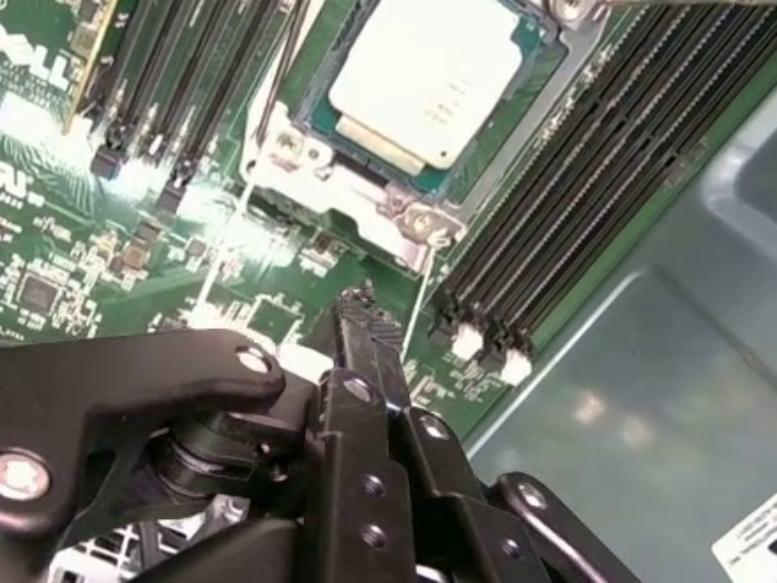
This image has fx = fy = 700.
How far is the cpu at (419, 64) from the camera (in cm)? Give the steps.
Actual size ≈ 4.2 cm
Opposite edges: (362, 29), (491, 109)
Size in pixels = sqrt((491 - 362)^2 + (109 - 29)^2) = 152 px
Distance from the camera = focal length * actual size / size in pixels = 700 * 4.2 / 152 = 19.3 cm
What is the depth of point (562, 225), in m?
0.221
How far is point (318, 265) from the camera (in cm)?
23.1
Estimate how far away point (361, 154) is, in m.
0.205
